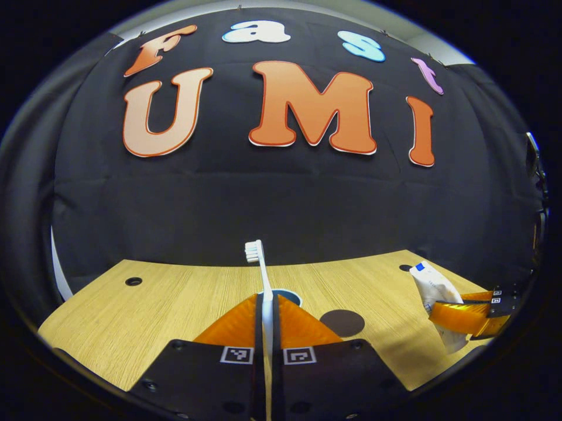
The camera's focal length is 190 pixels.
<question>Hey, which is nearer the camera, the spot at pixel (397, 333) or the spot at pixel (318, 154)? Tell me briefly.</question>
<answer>The closer one is the spot at pixel (397, 333).</answer>
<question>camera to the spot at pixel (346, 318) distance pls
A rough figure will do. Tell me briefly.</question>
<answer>329 mm, roughly.</answer>
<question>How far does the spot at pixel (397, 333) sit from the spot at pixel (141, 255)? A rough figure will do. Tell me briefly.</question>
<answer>Close to 798 mm.</answer>
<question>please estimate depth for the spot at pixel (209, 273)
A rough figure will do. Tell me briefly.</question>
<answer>521 mm or so.</answer>
